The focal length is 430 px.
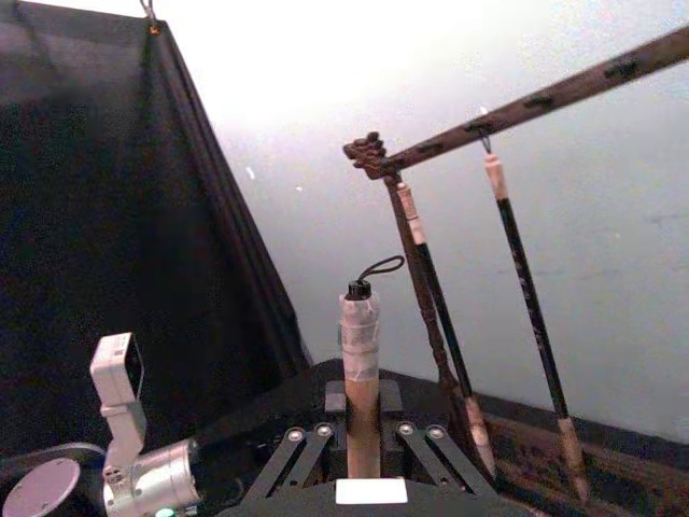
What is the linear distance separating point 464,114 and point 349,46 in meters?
0.210

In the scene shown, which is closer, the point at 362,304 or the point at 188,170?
the point at 362,304

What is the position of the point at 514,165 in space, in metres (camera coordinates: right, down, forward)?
(0.182, -0.099, 0.447)

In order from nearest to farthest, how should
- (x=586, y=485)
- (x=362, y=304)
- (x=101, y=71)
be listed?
(x=362, y=304)
(x=586, y=485)
(x=101, y=71)

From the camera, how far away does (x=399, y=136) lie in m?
0.560

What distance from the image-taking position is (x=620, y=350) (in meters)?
0.426

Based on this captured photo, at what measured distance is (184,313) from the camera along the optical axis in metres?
0.942

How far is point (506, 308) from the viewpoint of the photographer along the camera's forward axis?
0.523m

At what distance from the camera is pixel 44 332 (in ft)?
2.568

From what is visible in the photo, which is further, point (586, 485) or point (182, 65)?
point (182, 65)

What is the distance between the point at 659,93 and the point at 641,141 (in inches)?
1.50

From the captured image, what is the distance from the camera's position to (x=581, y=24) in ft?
1.152

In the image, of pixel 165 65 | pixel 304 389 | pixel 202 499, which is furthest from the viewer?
pixel 165 65

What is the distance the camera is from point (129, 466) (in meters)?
0.362

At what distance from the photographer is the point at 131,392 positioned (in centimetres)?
31.7

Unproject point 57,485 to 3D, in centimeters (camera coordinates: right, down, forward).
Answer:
(-24.2, 19.3, 35.7)

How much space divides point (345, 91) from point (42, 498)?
57.5 cm

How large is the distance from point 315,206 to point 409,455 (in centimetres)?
68.8

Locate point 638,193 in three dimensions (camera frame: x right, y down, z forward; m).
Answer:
(0.257, -0.057, 0.363)

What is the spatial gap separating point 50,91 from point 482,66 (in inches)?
33.94

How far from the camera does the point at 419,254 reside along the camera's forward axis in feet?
1.120

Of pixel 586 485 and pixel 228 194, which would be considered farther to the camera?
pixel 228 194

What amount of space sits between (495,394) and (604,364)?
0.174 metres
